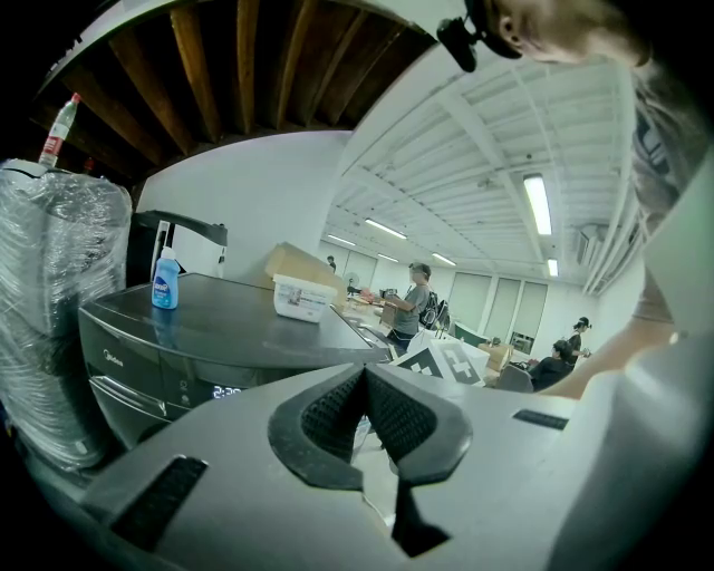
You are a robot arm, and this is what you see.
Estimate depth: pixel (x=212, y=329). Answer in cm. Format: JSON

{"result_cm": 22.7}

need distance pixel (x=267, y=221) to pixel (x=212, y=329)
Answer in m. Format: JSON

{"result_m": 1.382}

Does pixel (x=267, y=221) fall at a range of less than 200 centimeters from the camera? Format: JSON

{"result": true}

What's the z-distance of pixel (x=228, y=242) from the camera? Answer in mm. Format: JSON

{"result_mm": 1178}

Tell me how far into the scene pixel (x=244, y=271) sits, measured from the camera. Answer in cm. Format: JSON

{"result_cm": 129.8}

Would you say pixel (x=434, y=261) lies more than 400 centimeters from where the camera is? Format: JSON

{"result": true}

